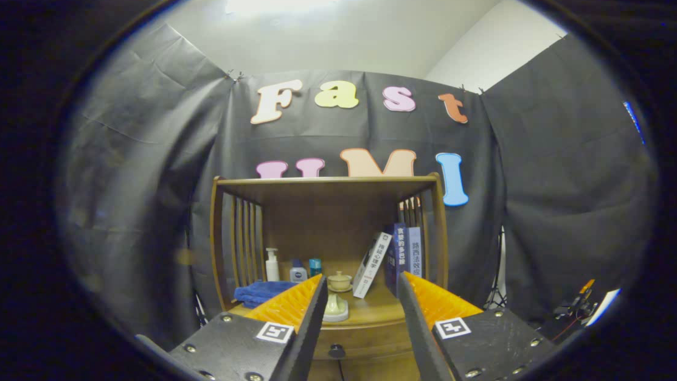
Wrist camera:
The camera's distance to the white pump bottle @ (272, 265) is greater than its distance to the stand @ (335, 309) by 10 inches.
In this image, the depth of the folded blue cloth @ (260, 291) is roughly 17 inches.
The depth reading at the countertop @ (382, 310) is 17 inches.
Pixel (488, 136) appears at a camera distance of 38 inches.
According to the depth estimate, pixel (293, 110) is 38 inches from the camera.
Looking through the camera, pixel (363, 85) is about 42 inches away.
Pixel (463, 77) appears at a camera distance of 52 inches.
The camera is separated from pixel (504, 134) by 35 inches.
